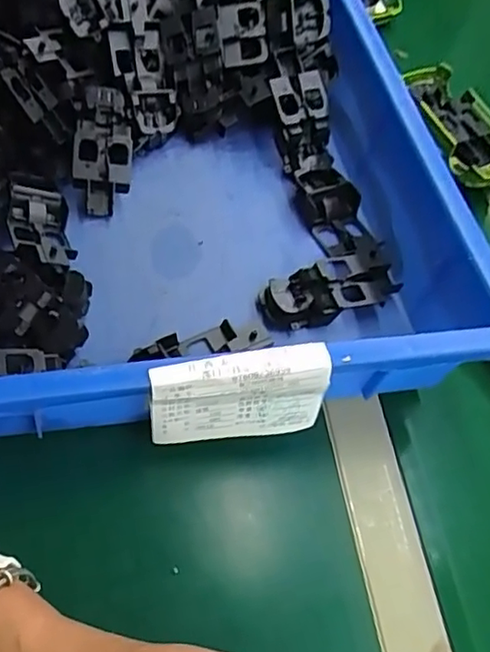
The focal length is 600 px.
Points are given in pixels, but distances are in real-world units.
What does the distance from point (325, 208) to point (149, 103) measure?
16.1cm

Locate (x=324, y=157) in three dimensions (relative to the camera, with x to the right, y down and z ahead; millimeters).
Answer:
(59, -130, 545)

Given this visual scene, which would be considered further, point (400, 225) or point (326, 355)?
point (400, 225)

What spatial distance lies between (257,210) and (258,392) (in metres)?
0.204

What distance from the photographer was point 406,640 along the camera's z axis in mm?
344

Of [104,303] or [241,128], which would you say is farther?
[241,128]

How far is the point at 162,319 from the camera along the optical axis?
1.397 feet

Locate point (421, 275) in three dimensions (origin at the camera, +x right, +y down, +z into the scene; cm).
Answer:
(11.7, -2.9, 45.8)

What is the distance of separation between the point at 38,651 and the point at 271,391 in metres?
0.187

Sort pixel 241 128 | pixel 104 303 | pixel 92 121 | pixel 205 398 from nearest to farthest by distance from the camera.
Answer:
pixel 205 398 → pixel 104 303 → pixel 92 121 → pixel 241 128

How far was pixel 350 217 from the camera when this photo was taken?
1.726ft

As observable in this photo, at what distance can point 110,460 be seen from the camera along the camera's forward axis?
1.271ft

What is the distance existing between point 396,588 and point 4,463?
0.851ft

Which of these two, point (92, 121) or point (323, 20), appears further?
point (323, 20)

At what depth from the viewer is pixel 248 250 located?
1.568 feet

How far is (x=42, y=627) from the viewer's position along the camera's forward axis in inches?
8.99

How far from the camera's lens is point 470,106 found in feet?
2.001

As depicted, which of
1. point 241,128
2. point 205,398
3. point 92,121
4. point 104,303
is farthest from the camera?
point 241,128

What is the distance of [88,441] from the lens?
0.376m

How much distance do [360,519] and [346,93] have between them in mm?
360

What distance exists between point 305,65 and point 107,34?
16.0 cm

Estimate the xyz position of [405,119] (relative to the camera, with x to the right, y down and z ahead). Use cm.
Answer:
(10.6, -13.8, 48.7)

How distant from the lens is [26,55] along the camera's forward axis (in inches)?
18.99
